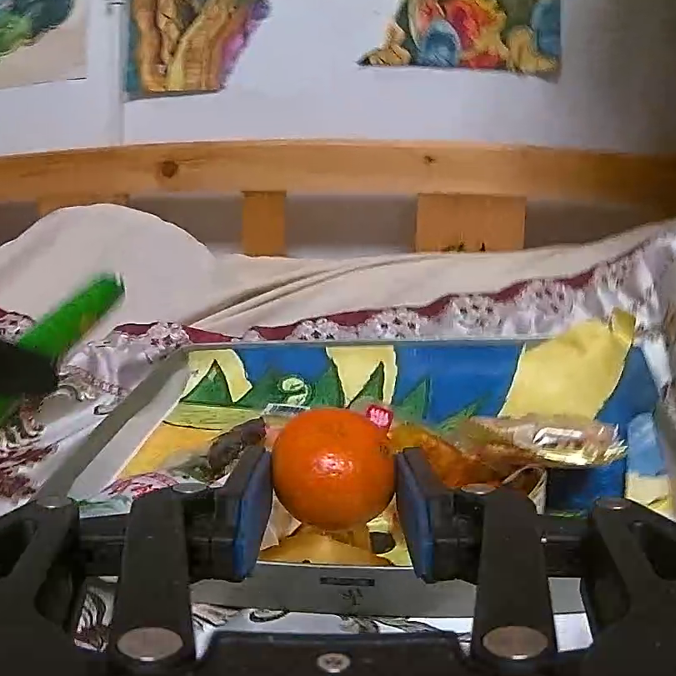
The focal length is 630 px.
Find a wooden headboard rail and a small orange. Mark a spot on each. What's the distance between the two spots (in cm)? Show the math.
Wooden headboard rail: pixel (473, 192), depth ≈ 63.1 cm
Small orange: pixel (333, 474), depth ≈ 12.7 cm
Difference in the image plane ≈ 21.6 cm
Depth difference = 63.1 − 12.7 = 50.4 cm
Total distance = √(difference in the image plane² + depth difference²) = √(21.6² + 50.4²) = 54.8 cm
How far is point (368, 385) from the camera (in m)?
0.459
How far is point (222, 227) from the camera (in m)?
0.664
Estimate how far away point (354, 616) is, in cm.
25.0
